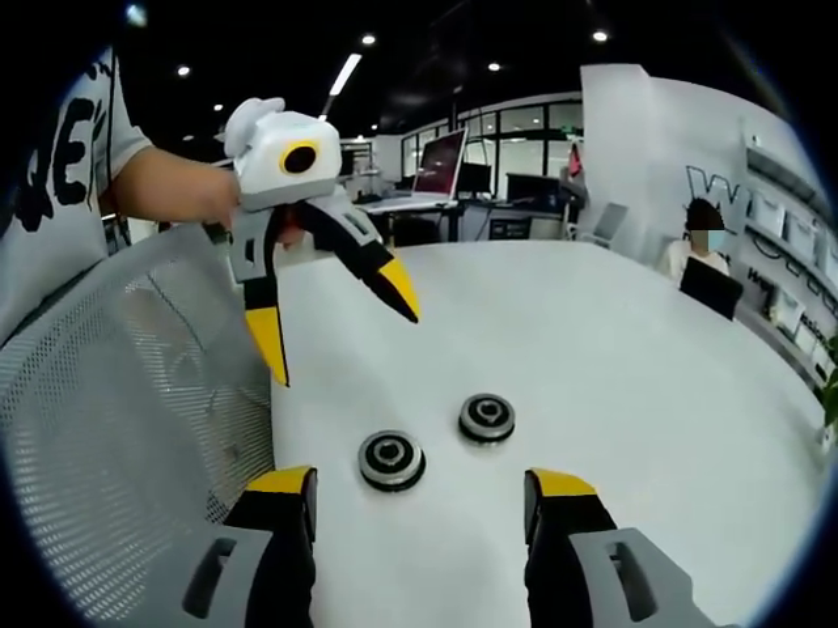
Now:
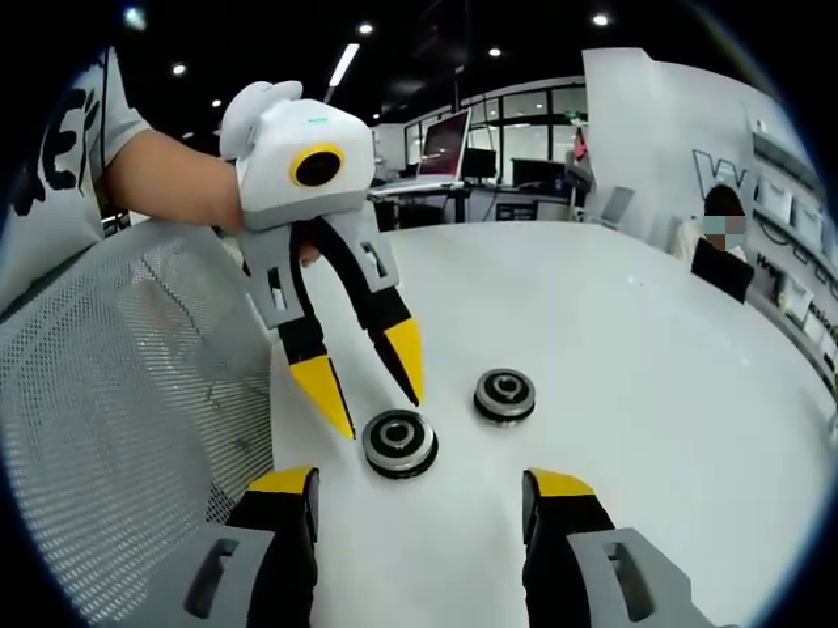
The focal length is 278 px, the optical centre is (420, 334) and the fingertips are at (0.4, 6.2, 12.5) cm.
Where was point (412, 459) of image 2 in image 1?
[403, 474]
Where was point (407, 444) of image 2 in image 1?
[398, 461]
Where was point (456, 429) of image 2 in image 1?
[442, 448]
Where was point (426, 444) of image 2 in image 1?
[415, 461]
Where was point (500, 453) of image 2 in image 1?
[483, 470]
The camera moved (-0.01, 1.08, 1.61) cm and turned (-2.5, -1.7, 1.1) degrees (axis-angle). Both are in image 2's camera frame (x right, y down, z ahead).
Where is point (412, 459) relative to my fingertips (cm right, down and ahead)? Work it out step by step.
In image 1: (403, 474)
Lens distortion: small
Without the rotation = (403, 474) rotated by (2.5, 1.7, -1.1) degrees = (414, 459)
Shift in x = 414 − 412 = 2 px, too small to triangulate
Depth ≈ 14.0 cm
Right of the camera ≈ -0.4 cm
Down from the camera ≈ 6.8 cm
Offset = (right, down, depth) − fingertips = (-0.4, 6.8, 14.0) − (0.4, 6.2, 12.5) = (-0.8, 0.6, 1.5) cm
Would closing now pinch that exact spot? maybe
